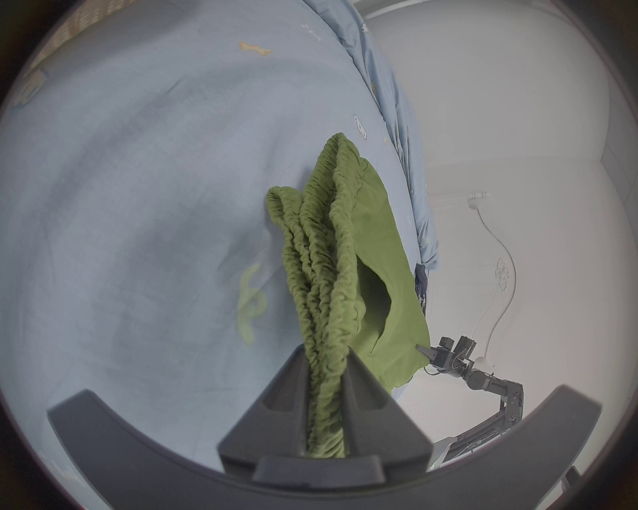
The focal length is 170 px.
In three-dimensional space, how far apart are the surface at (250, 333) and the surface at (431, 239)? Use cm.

Approximately 88.0 cm.

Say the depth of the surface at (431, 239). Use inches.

Somewhere near 29.3 in.

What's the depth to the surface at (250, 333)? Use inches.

Looks like 4.3 in.

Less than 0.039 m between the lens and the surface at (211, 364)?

No

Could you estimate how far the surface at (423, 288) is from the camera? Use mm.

622 mm.

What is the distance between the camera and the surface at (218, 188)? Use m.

The surface at (218, 188) sits about 0.094 m away.

